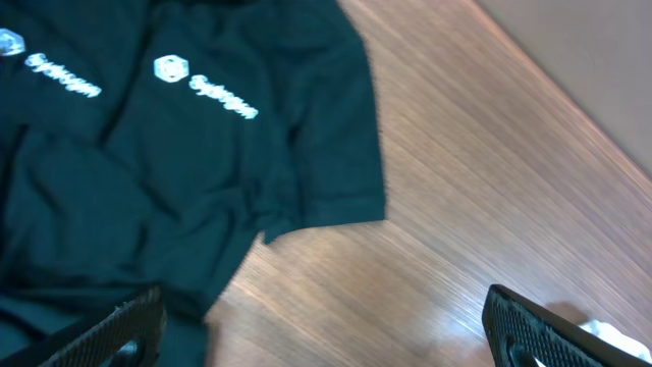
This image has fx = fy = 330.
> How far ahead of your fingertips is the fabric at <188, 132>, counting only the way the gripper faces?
19.9 cm more.
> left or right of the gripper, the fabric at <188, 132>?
Left.
